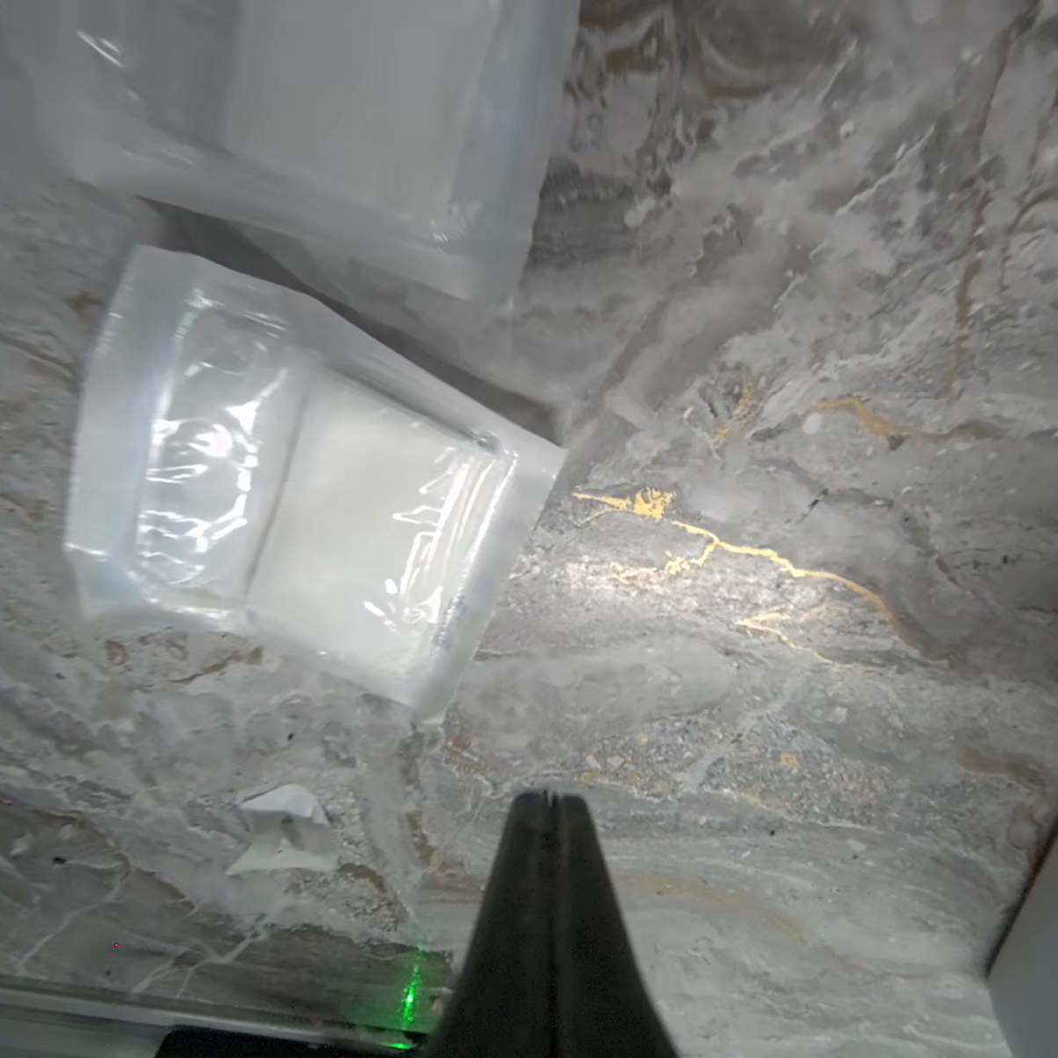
| width across the white gauze packet at column 309, row 501 | 12 cm |
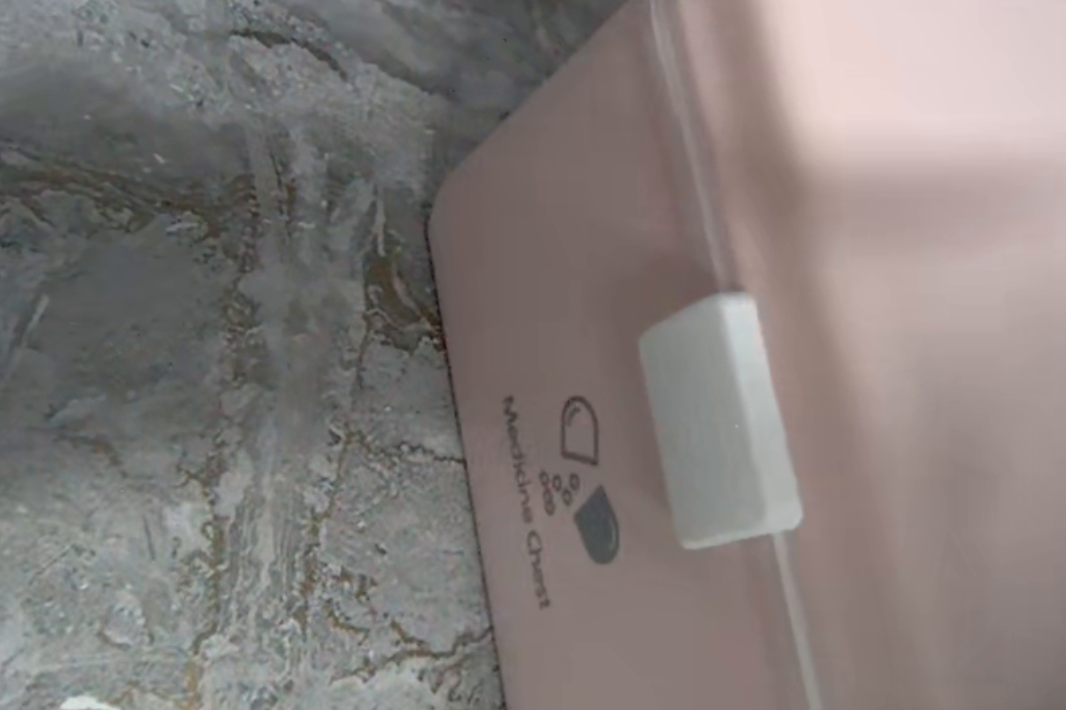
| width across the white latch | 3 cm |
